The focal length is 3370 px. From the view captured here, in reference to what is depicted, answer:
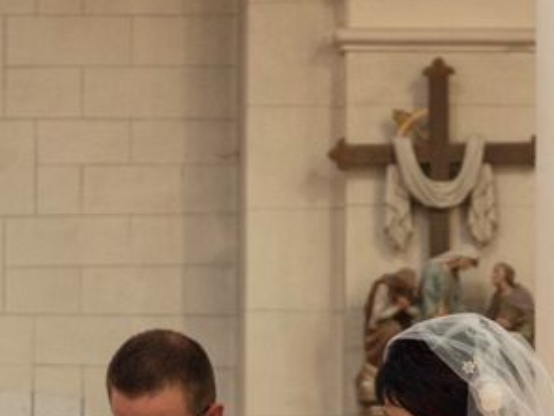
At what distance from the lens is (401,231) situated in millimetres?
12044

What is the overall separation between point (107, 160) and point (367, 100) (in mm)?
1268

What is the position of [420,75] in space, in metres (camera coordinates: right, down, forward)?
(0.52, -0.48, 12.20)

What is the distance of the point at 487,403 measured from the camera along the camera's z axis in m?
5.56

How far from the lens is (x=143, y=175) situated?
1299 cm

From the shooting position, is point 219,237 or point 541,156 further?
point 219,237

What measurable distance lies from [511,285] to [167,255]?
169 centimetres

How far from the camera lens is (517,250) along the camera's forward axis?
477 inches

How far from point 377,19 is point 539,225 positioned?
4959 millimetres

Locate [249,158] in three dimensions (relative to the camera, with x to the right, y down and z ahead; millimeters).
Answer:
(-100, -183, 12436)

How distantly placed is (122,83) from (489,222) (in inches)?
68.5

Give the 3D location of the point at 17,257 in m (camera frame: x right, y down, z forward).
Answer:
(-0.99, 0.19, 12.94)

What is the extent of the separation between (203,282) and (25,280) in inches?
26.8

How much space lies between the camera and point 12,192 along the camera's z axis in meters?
12.9

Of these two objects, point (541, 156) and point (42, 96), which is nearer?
point (541, 156)

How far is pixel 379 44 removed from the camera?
12.3 metres

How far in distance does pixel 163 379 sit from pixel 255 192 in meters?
6.68

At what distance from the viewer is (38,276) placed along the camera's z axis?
42.4 ft

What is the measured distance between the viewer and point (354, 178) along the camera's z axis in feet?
40.0

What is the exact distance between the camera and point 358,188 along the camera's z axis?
480 inches

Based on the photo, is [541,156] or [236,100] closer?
[541,156]
